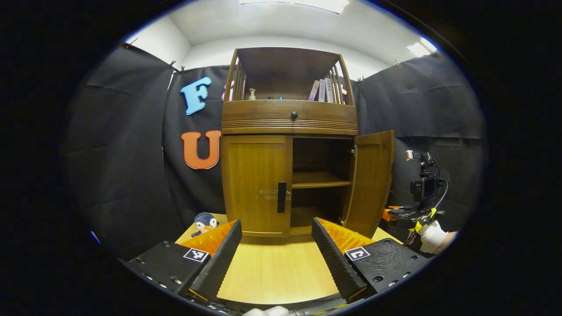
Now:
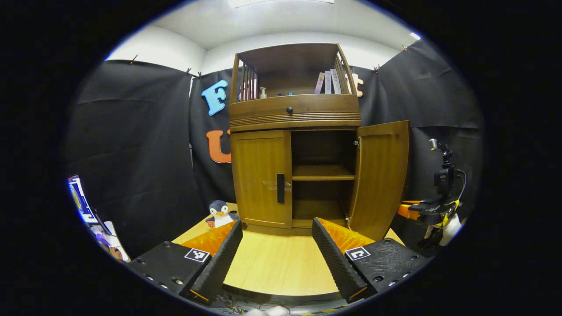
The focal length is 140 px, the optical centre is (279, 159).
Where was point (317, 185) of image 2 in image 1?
[302, 192]
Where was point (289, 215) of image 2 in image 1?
[287, 224]
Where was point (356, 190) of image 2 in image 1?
[350, 196]
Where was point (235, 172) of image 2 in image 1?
[226, 180]
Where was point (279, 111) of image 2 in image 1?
[283, 115]
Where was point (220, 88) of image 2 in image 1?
[202, 86]
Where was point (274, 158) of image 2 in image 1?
[273, 165]
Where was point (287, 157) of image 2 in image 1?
[288, 164]
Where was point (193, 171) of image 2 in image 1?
[166, 178]
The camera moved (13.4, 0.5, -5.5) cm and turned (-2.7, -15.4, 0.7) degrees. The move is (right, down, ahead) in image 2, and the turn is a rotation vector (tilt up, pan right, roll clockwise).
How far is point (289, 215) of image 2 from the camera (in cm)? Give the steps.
In image 1: (287, 224)
Lens distortion: too large to triangulate
Depth ≈ 58.3 cm
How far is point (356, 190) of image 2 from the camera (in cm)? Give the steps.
In image 1: (350, 196)
Lens distortion: too large to triangulate
Depth ≈ 47.1 cm
